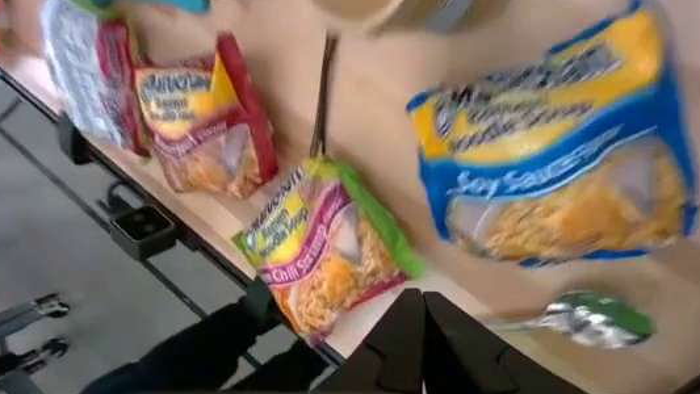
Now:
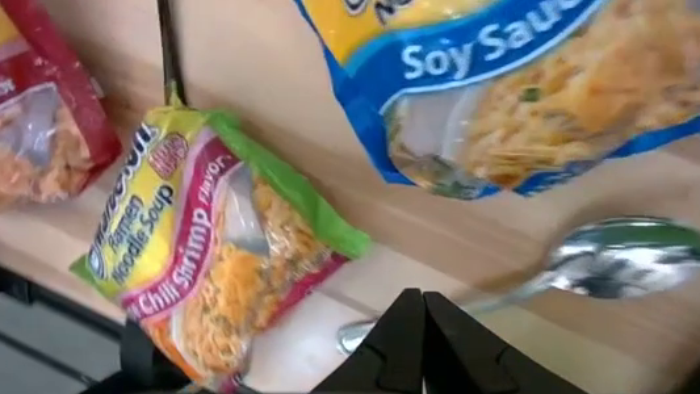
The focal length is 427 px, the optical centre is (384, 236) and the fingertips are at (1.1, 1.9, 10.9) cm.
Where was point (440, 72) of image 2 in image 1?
[478, 191]
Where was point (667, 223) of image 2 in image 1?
[626, 304]
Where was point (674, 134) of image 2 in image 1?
[623, 254]
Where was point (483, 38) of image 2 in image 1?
[508, 177]
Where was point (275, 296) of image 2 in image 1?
[358, 291]
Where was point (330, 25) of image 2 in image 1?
[423, 135]
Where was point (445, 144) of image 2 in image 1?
[475, 231]
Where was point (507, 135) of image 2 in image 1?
[513, 235]
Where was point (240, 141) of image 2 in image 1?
[355, 187]
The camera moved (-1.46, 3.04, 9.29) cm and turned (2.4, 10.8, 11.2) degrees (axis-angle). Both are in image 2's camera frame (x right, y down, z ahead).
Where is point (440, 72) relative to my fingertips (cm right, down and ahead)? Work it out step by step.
Match in image 1: (478, 191)
Lens distortion: small
Without the rotation = (478, 191) rotated by (-2.4, -10.8, -11.2) degrees = (388, 201)
Disparity in y = 201 − 72 = 129 px
Pixels from centre = 201 − 236 = -35 px
Depth = (focal length × move down − pixels from centre × move ahead) ÷ disparity = (427 × 3.04 − (-35) × 9.29) ÷ 129 = (1298.08 − (-325.15)) ÷ 129 = 1623.23 ÷ 129 = 12.6 cm
Right of the camera = (x − centre x) × depth ÷ focal length = (440 − 384) × 12.6 ÷ 427 = 1.7 cm
Down from the camera = (y − centre y) × depth ÷ focal length = (72 − 236) × 12.6 ÷ 427 = -4.8 cm
Offset = (right, down, depth) − fingertips = (1.7, -4.8, 12.6) − (1.1, 1.9, 10.9) = (0.6, -6.7, 1.7) cm
Between the fingers? no
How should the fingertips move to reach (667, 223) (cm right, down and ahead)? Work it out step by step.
Match in image 1: (626, 304)
Lens distortion: small
Without the rotation = (626, 304) rotated by (-2.4, -10.8, -11.2) degrees = (539, 279)
Disparity in x = 539 − 667 = -128 px
Pixels from centre = 539 − 384 = 155 px
Depth = (focal length × move right − pixels from centre × move ahead) ÷ disparity = (427 × (-1.46) − 155 × 9.29) ÷ (-128) = (-623.42 − 1439.95) ÷ (-128) = -2063.37 ÷ (-128) = 16.1 cm
Right of the camera = (x − centre x) × depth ÷ focal length = (667 − 384) × 16.1 ÷ 427 = 10.7 cm
Down from the camera = (y − centre y) × depth ÷ focal length = (223 − 236) × 16.1 ÷ 427 = -0.5 cm
Offset = (right, down, depth) − fingertips = (10.7, -0.5, 16.1) − (1.1, 1.9, 10.9) = (9.6, -2.4, 5.2) cm
Between the fingers? no
